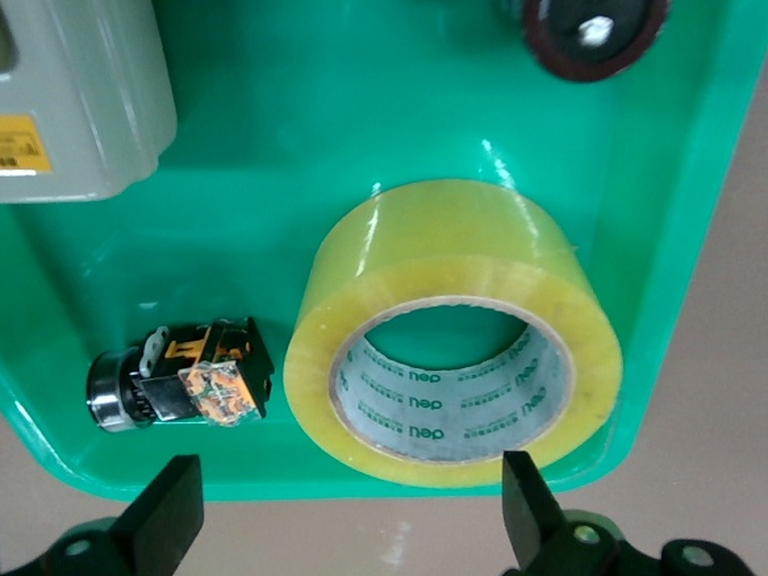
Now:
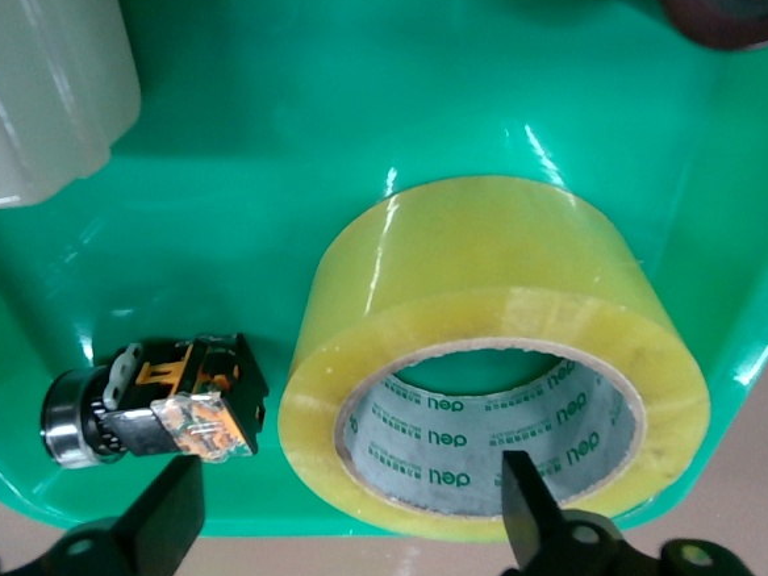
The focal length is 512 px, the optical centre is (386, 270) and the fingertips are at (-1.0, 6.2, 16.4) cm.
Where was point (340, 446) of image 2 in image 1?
[332, 393]
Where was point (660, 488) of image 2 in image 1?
[595, 428]
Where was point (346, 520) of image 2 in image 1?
[341, 479]
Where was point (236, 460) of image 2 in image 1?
[247, 425]
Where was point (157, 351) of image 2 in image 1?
[181, 333]
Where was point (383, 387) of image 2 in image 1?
[370, 361]
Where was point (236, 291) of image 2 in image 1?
[247, 280]
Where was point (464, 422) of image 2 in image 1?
[440, 391]
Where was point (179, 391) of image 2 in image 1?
[201, 360]
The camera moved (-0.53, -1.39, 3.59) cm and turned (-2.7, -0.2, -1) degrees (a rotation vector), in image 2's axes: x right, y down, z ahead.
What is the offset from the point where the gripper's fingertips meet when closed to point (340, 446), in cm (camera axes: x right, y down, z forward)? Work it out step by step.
Same point in image 1: (332, 393)
Lens distortion: small
Without the rotation = (332, 393) rotated by (2.7, 0.2, 1) degrees = (332, 367)
Shift in y = 367 - 446 = -79 px
Pixels from centre = 367 - 270 = 97 px
Depth = (focal length * move down - pixels from centre * move ahead) / shift = (512 * (-1.39) - 97 * 3.59) / (-79) = (-711.68 - 348.23) / (-79) = -1059.91 / (-79) = 13.4 cm
Right of the camera = (x - centre x) * depth / focal length = (340 - 386) * 13.4 / 512 = -1.2 cm
Down from the camera = (y - centre y) * depth / focal length = (446 - 270) * 13.4 / 512 = 4.6 cm
From the fingertips = (right, down, depth) - fingertips = (-1.2, 4.6, 13.4) - (-1.0, 6.2, 16.4) = (-0.2, -1.6, -3.0) cm
Between the fingers? no
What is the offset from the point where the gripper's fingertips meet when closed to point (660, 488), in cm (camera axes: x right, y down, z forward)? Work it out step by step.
Same point in image 1: (595, 428)
Lens distortion: small
Without the rotation = (595, 428) rotated by (2.7, 0.2, 1) degrees = (592, 406)
Shift in y = 406 - 488 = -82 px
Pixels from centre = 406 - 270 = 136 px
Depth = (focal length * move down - pixels from centre * move ahead) / shift = (512 * (-1.39) - 136 * 3.59) / (-82) = (-711.68 - 488.24) / (-82) = -1199.92 / (-82) = 14.6 cm
Right of the camera = (x - centre x) * depth / focal length = (660 - 386) * 14.6 / 512 = 7.8 cm
Down from the camera = (y - centre y) * depth / focal length = (488 - 270) * 14.6 / 512 = 6.2 cm
From the fingertips = (right, down, depth) - fingertips = (7.8, 6.2, 14.6) - (-1.0, 6.2, 16.4) = (8.8, 0.0, -1.8) cm
Between the fingers? no
